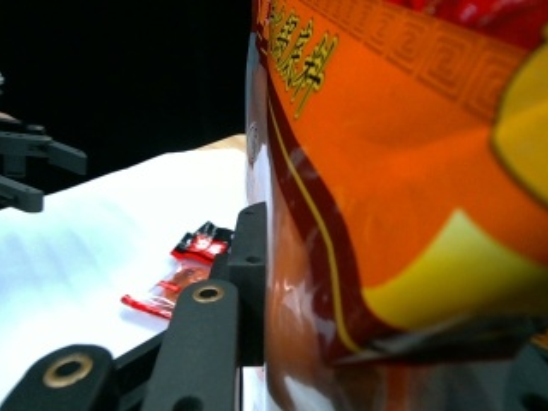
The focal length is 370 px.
* **3D distance between the spot at x=187, y=163 and the spot at x=122, y=310:** 32 cm
* **3D distance between the spot at x=53, y=370 and the small packet at x=185, y=264:** 37 cm
* **3D distance between the spot at x=122, y=180 and the spot at x=33, y=240:** 16 cm
* **3D distance between the spot at x=41, y=339 and the spot at x=148, y=98:** 107 cm
* **the spot at x=122, y=310 distance from viewpoint:** 39 cm
